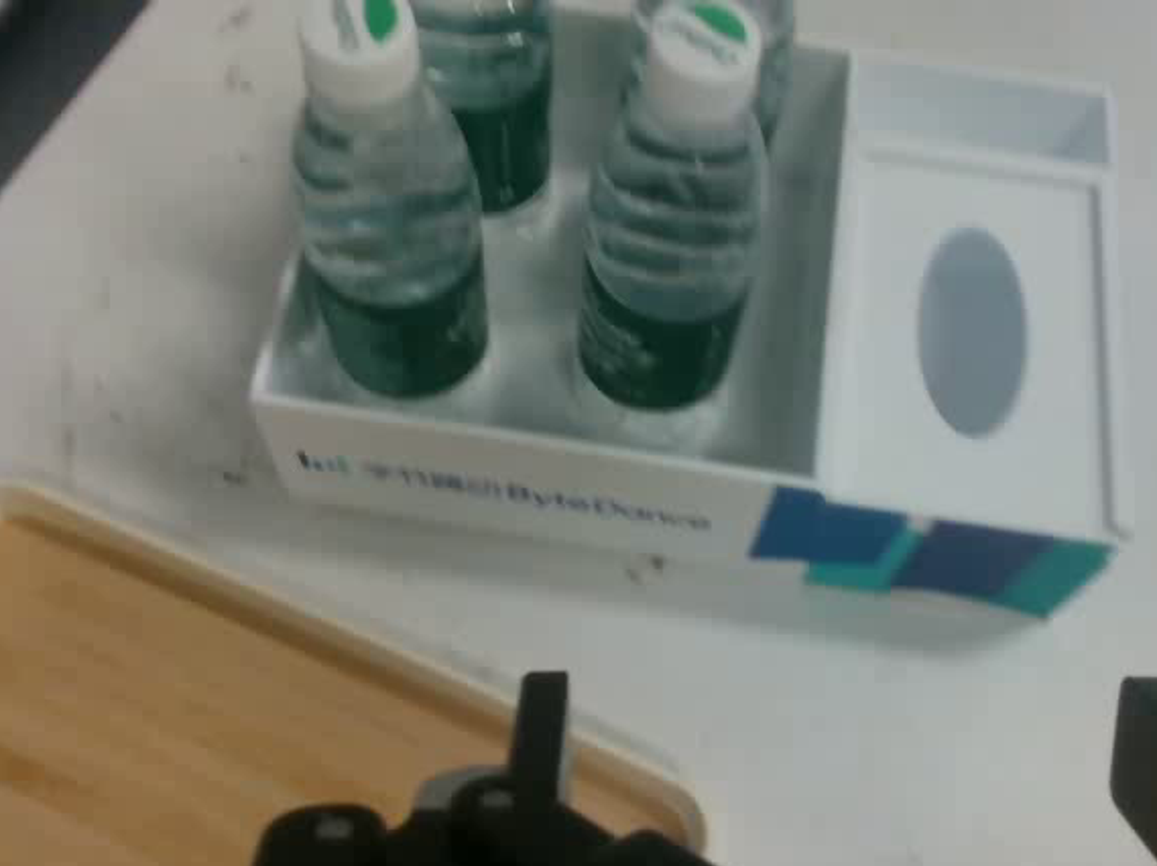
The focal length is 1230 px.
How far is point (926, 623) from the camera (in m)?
0.469
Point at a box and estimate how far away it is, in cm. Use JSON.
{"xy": [592, 511], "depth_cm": 44.5}
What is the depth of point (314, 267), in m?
0.398
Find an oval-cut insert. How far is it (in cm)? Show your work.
Position in the image: (977, 328)
Opposite edges: (920, 332), (1025, 332)
Span in the image = 1025 - 920 = 105 px
Actual span: about 3.8 cm
Distance = focal length * actual span / span in the image = 1230 * 3.8 / 105 = 44.5 cm
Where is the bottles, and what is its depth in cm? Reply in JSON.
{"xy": [397, 267], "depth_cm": 38.6}
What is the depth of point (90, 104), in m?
0.546
